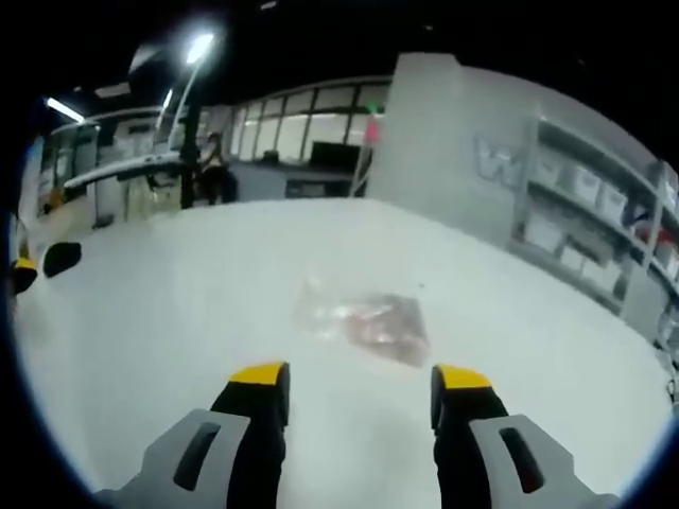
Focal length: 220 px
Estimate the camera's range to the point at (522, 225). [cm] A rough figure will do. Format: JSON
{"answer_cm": 171}

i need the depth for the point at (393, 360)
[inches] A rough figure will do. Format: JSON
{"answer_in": 7}

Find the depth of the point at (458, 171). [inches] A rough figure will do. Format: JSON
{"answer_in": 84}

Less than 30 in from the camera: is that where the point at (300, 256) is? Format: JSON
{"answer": true}

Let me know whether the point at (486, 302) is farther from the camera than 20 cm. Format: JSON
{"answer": true}

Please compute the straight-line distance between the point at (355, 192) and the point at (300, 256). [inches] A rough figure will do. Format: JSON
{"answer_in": 94}

